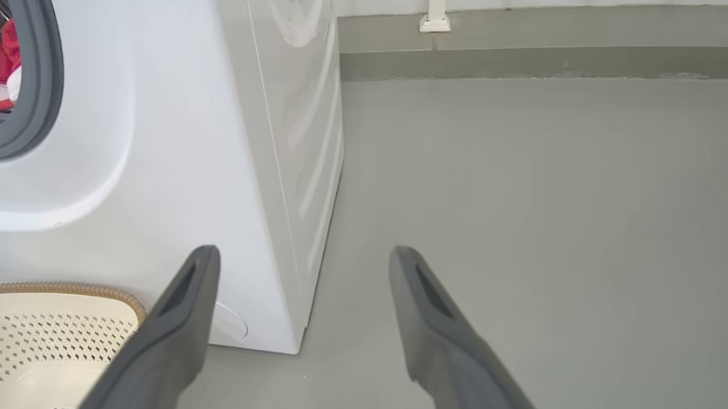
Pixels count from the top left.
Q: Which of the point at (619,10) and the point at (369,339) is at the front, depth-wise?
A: the point at (369,339)
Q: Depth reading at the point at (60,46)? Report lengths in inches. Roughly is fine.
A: 10 inches
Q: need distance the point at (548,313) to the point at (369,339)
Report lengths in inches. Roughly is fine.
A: 8 inches
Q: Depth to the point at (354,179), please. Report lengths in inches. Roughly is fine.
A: 30 inches
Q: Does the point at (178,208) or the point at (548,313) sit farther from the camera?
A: the point at (548,313)
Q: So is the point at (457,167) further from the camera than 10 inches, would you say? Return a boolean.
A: true
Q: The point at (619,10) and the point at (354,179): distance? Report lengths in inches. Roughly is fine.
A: 32 inches
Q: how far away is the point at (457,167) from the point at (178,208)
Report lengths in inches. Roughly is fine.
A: 21 inches
